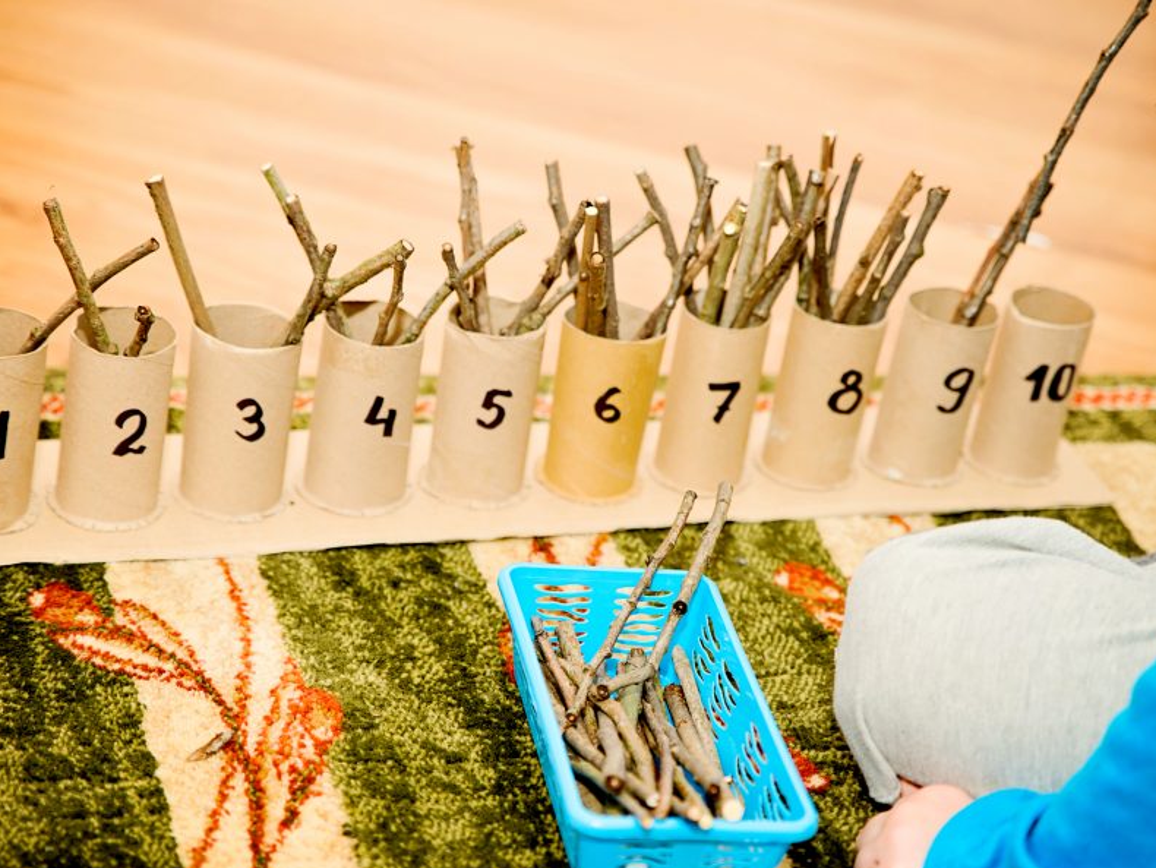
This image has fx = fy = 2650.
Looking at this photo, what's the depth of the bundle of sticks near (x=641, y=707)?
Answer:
1.103m
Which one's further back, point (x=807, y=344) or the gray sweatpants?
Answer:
Point (x=807, y=344)
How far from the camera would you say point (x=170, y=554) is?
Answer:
1.214m
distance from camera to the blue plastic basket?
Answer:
1.125m
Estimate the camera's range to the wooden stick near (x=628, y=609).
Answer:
1.124m
